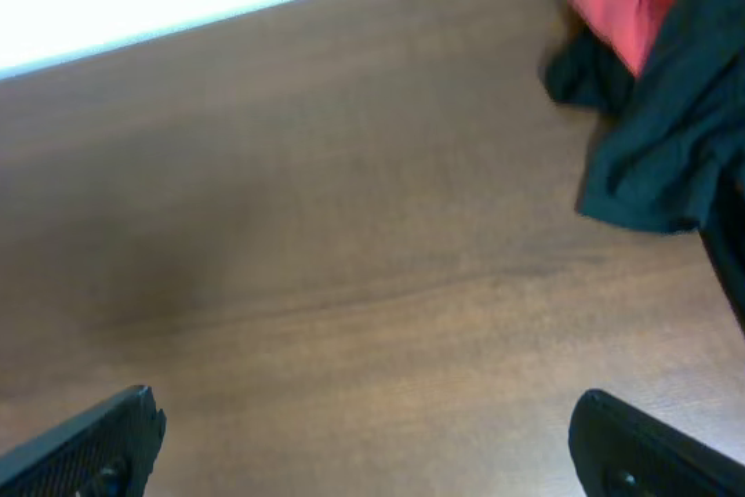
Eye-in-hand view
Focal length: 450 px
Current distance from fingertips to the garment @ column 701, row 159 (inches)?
16.6 inches.
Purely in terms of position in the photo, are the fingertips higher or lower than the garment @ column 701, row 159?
Lower.
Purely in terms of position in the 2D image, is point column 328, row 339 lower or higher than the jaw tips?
Higher.
